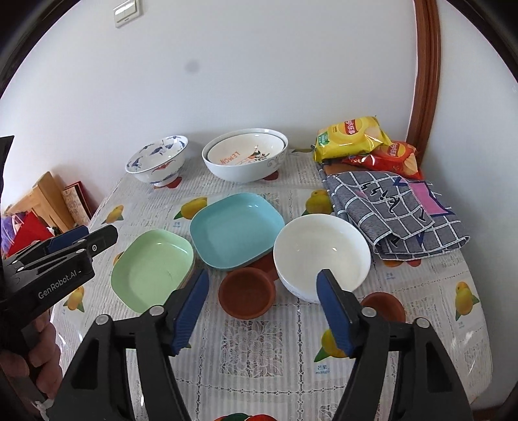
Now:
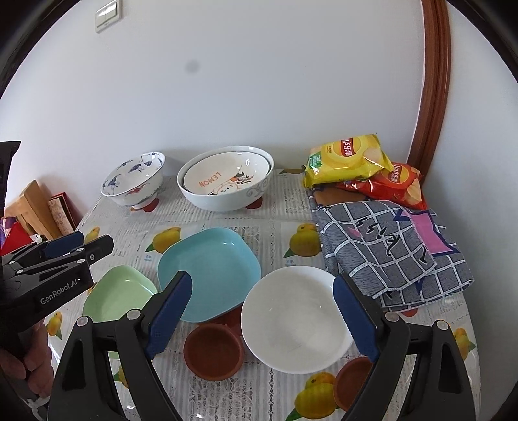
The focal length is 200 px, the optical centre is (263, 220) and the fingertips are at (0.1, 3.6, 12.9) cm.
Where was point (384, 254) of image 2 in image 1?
[387, 212]
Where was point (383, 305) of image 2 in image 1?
[390, 250]
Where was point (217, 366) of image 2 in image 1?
[250, 305]
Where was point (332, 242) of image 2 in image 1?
[342, 200]
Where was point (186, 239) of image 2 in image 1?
[213, 204]
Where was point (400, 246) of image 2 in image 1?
[401, 207]
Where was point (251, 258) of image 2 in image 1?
[275, 215]
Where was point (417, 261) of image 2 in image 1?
[417, 219]
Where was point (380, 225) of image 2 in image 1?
[382, 188]
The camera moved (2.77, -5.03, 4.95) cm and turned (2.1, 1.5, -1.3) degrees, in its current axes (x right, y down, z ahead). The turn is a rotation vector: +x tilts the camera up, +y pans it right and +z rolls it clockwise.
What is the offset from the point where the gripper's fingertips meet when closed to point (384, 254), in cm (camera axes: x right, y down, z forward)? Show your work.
Same point in image 1: (387, 212)
Lens distortion: too large to triangulate
Depth ≈ 25.9 cm
Right of the camera ≈ 18.3 cm
Down from the camera ≈ 5.1 cm
From the fingertips = (right, down, depth) − fingertips = (18.3, 5.1, 25.9) − (0.1, 3.6, 12.9) = (18.2, 1.5, 13.0) cm
Would closing now pinch that exact spot? no
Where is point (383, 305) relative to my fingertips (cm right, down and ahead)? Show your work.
Same point in image 1: (390, 250)
Lens distortion: too large to triangulate
Depth ≈ 21.0 cm
Right of the camera ≈ 15.7 cm
Down from the camera ≈ 11.0 cm
From the fingertips = (right, down, depth) − fingertips = (15.7, 11.0, 21.0) − (0.1, 3.6, 12.9) = (15.6, 7.4, 8.1) cm
Would closing now pinch that exact spot? no
